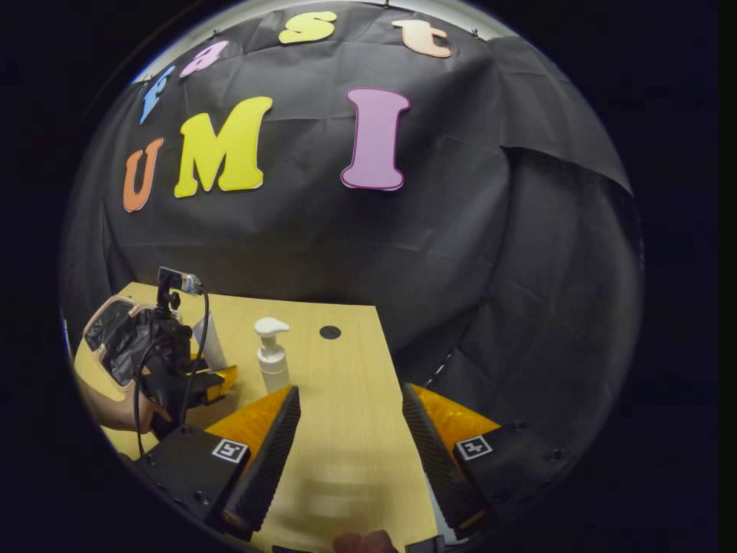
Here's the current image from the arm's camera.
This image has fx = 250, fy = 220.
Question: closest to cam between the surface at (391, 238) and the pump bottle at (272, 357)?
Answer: pump bottle at (272, 357)

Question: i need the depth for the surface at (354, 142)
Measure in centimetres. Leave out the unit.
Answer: 59.8

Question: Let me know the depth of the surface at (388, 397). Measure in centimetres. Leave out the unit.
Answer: 46.9

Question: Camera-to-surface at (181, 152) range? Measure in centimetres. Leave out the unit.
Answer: 54.5

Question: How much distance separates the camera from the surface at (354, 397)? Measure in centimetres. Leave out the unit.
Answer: 45.8

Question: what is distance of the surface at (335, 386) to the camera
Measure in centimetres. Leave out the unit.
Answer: 48.1

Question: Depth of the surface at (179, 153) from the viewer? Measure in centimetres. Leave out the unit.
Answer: 54.5

